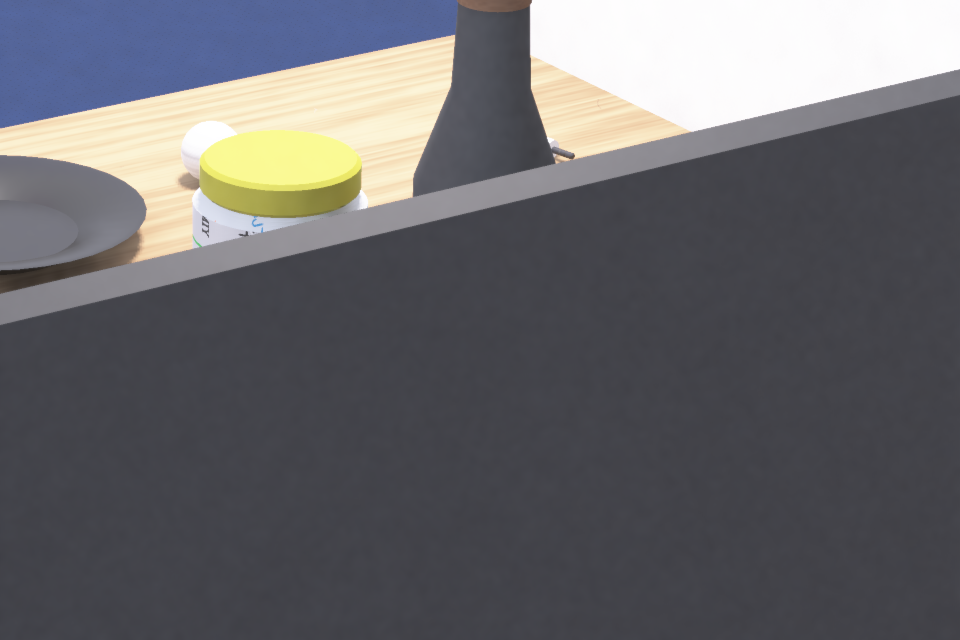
| farther one between pixel (292, 631) and pixel (91, 95) | Pixel (91, 95). |
| lens-to-pixel (23, 213) distance | 180 cm. |
| camera range to pixel (222, 593) | 116 cm. |
| pixel (583, 39) camera range | 201 cm. |
| pixel (941, 307) to pixel (23, 213) dist | 62 cm. |
| pixel (941, 307) camera range | 132 cm. |
| pixel (292, 631) ↔ pixel (583, 39) distance | 87 cm. |
| Euclidean pixel (482, 148)–pixel (91, 95) | 252 cm. |
